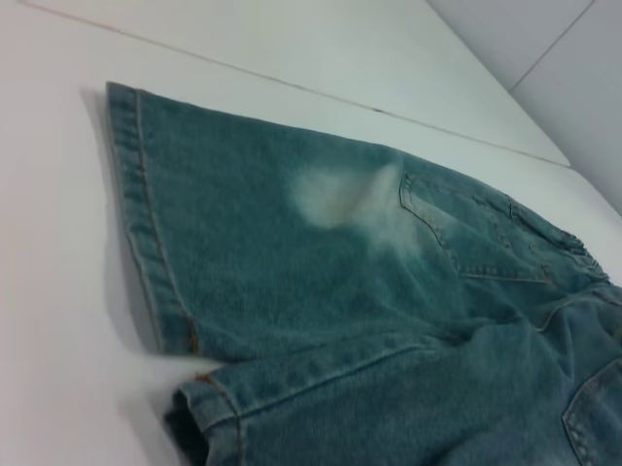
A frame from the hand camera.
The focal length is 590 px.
The paler panel at (525, 40) is farther from the camera than point (160, 254) by 73 cm.
distance from the paler panel at (525, 40) to point (160, 254) is roughly 92 cm
From where the picture was taken, point (329, 351) is about 28 cm away.
Measured from the camera, point (190, 448) is 22 cm away.
